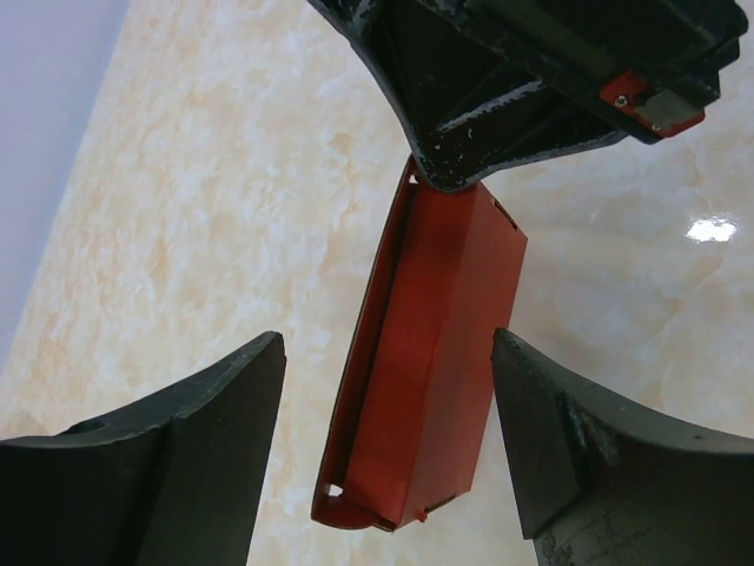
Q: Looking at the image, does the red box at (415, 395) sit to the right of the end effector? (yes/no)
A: Yes
